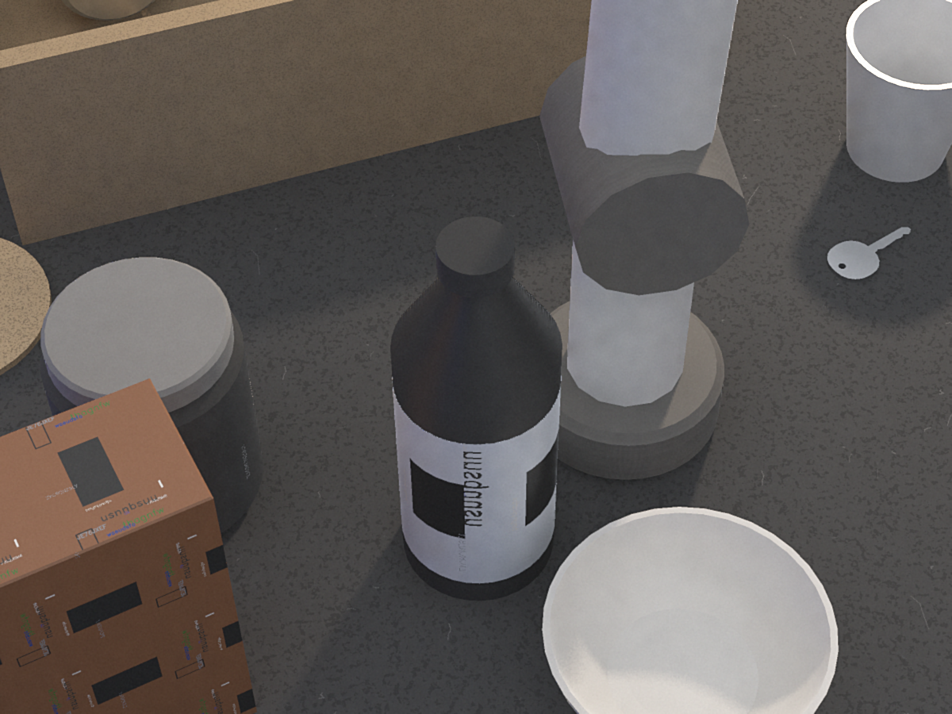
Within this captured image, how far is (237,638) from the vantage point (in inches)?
29.75

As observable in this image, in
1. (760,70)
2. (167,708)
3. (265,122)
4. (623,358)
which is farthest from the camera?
(760,70)

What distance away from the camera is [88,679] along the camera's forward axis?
2.378 feet

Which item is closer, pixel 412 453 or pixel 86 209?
pixel 412 453

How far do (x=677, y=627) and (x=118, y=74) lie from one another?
1.245 ft

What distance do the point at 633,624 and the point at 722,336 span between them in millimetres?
177

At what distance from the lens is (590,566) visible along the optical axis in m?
0.815

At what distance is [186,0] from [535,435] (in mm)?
458

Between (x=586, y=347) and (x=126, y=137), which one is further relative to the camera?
(x=126, y=137)

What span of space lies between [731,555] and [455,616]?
125 mm

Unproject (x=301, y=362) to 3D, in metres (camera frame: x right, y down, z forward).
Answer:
(-0.087, 0.003, 0.928)

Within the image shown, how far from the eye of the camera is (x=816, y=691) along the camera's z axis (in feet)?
2.520

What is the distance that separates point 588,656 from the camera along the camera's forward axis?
80.9 cm

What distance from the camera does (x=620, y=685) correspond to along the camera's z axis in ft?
2.653

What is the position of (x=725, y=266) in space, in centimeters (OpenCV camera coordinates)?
(12.9, -4.7, 96.6)

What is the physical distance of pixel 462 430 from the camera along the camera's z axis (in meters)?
0.742

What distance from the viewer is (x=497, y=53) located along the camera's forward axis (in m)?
0.992

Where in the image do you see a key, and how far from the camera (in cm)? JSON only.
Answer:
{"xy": [860, 257], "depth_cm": 96.5}

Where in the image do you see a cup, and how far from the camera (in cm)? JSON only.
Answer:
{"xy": [893, 109], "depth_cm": 95.5}
